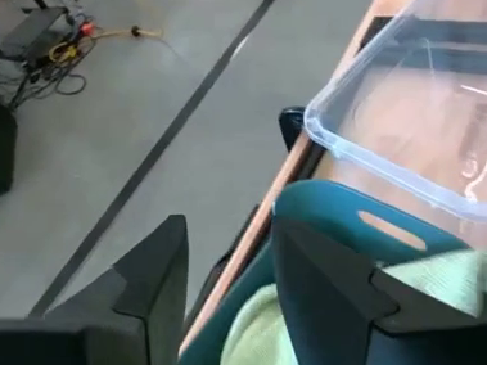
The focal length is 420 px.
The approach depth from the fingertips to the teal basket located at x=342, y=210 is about 24.6 centimeters.
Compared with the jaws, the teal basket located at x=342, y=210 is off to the right.
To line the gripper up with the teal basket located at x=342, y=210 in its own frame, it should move 12.6 centimeters to the right and 11.8 centimeters down.
